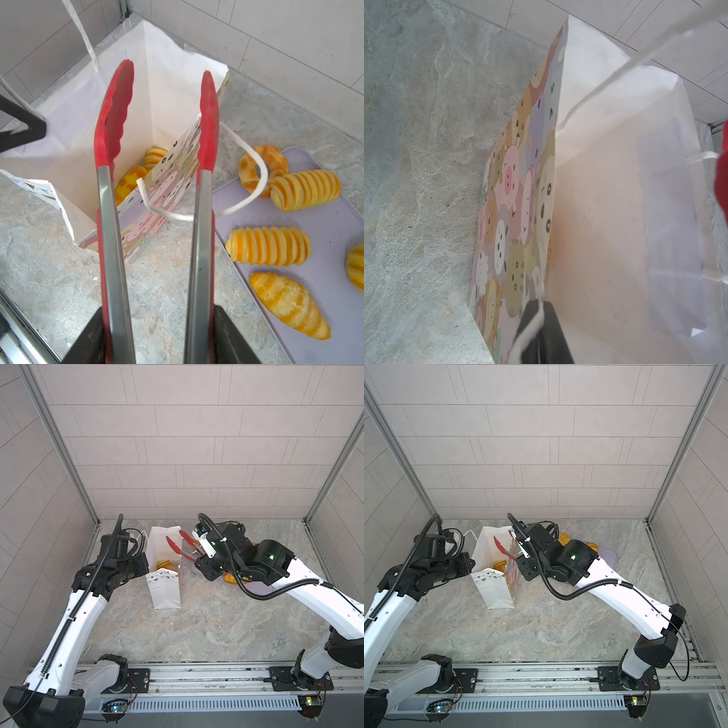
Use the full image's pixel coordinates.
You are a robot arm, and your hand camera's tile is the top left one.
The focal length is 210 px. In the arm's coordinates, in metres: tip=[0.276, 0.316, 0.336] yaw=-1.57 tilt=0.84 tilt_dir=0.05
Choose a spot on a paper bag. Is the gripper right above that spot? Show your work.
Paper bag: pixel (168, 94)
Where the gripper would land: (164, 295)
Offset right in the picture ~ 0.010 m
Offset up in the picture ~ 0.236 m
Picture right, in the arm's axes = (cos(yaw), sin(yaw)) = (cos(-1.57), sin(-1.57)) = (0.001, -1.000)
Picture up, in the arm's axes = (-sin(yaw), cos(yaw)) = (1.000, 0.001)
Move = offset right * picture right + offset up * picture up = 0.010 * (0.001, -1.000) + 0.236 * (1.000, 0.001) = (0.236, -0.010) m
Goal = tip + move = (0.276, 0.316) + (0.236, -0.010) = (0.512, 0.306) m
Length of the move = sqrt(0.236**2 + (-0.010)**2) = 0.236 m
Lined up (within 0.02 m)? 0.236 >= 0.02, so no
